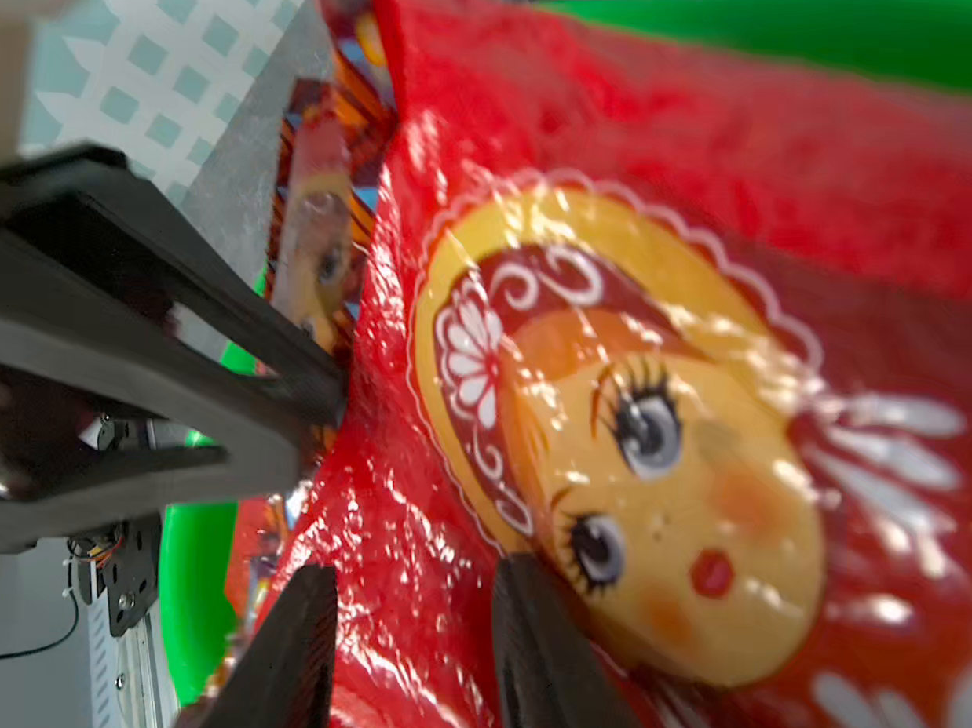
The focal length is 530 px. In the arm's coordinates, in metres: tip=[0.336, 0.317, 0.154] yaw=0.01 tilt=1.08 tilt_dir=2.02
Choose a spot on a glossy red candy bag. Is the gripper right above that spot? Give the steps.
Glossy red candy bag: at (769, 322)
Where the gripper would land: (443, 604)
Offset right in the picture ≈ 0.063 m
Offset up in the picture ≈ 0.031 m
Picture right, in the arm's axes = (cos(yaw), sin(yaw)) = (cos(0.01), sin(0.01)) = (1.000, 0.010)
Picture up, in the arm's axes = (-sin(yaw), cos(yaw)) = (-0.010, 1.000)
Move = offset right × picture right + offset up × picture up = 0.063 × (1.000, 0.010) + 0.031 × (-0.010, 1.000) = (0.063, 0.032) m
Goal = tip + move = (0.336, 0.317) + (0.063, 0.032) = (0.399, 0.349) m
Length of the move = √(0.063² + 0.032²) = 0.071 m
Lined up (within 0.02 m)? 0.071 ≥ 0.02, so no
